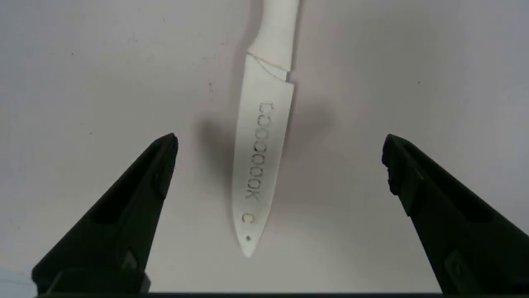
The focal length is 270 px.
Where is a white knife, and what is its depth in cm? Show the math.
Pixel: (267, 92)
Edge pixels: (237, 123), (285, 130)
Span in pixels = sqrt((285 - 237)^2 + (130 - 123)^2) = 49 px
Real span ≈ 2.6 cm
Depth = focal length * real span / span in pixels = 270 * 2.6 / 49 = 14.3 cm
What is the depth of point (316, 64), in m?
0.144
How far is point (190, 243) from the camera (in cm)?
16.6
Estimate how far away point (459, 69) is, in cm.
14.5
